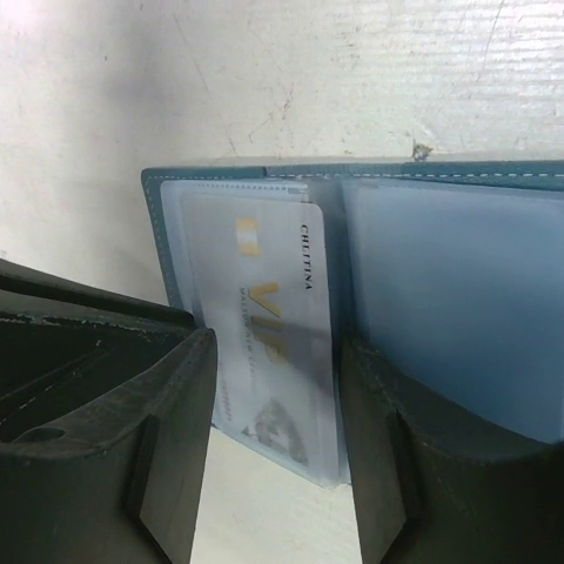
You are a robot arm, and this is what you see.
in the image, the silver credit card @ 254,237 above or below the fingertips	above
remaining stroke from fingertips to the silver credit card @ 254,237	0.022 m
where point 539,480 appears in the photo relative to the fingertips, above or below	below
